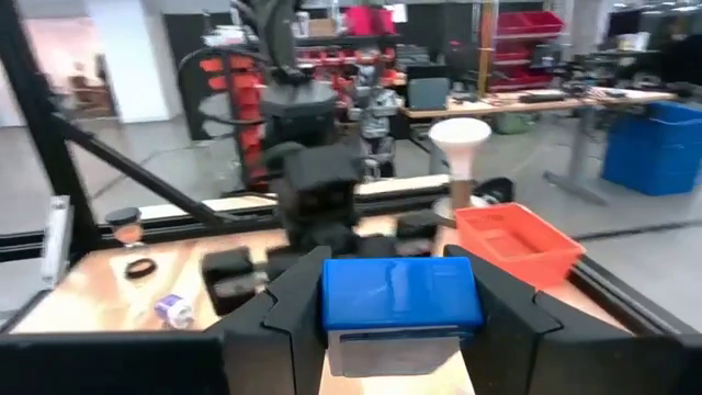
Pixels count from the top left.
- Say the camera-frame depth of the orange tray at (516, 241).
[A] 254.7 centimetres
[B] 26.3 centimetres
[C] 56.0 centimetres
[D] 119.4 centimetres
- [C] 56.0 centimetres
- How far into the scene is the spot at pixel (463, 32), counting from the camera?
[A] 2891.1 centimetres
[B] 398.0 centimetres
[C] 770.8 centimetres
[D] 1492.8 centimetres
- [B] 398.0 centimetres
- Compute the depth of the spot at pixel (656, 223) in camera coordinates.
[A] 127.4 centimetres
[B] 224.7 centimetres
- [B] 224.7 centimetres
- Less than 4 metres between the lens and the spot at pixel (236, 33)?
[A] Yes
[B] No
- [A] Yes
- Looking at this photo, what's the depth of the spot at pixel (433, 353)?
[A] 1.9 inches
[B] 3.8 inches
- [B] 3.8 inches
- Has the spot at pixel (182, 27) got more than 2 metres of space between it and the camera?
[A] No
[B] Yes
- [B] Yes
